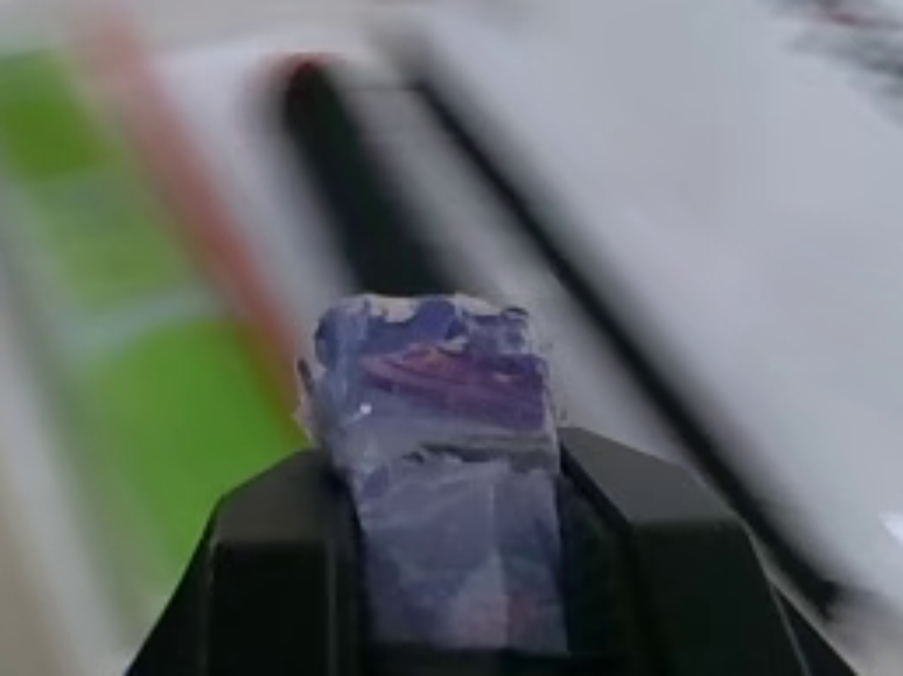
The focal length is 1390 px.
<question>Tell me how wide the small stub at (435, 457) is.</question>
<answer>0.013 meters</answer>
